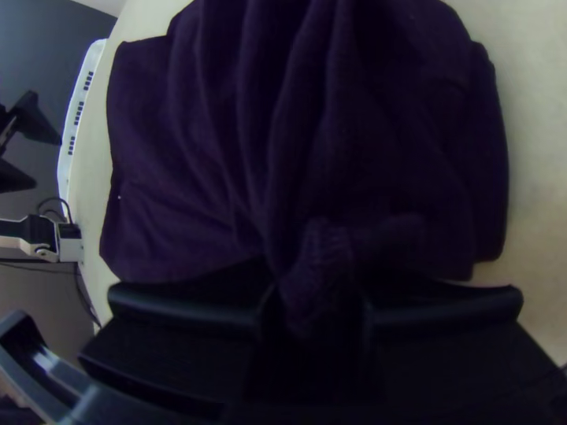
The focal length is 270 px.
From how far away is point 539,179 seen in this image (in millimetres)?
59

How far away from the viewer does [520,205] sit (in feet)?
0.211

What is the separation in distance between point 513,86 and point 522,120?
0.042 ft

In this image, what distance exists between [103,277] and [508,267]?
0.451 metres

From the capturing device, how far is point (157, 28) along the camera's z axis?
0.217 meters

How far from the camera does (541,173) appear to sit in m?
0.058

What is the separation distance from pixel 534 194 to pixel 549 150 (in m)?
0.016

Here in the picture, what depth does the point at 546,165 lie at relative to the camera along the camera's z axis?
5.6cm

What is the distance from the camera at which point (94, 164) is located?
347 mm

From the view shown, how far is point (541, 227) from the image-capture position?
0.059 metres

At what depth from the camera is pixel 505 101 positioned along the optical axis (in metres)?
0.063

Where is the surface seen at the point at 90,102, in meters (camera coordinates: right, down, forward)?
(-0.398, -0.200, 0.410)

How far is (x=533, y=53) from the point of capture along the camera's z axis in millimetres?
52

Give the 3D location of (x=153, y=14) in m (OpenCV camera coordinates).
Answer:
(-0.168, -0.228, 0.233)

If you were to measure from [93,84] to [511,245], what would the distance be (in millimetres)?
653

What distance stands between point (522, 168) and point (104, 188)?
15.64 inches

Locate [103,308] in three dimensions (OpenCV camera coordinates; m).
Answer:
(-0.317, 0.176, 0.375)
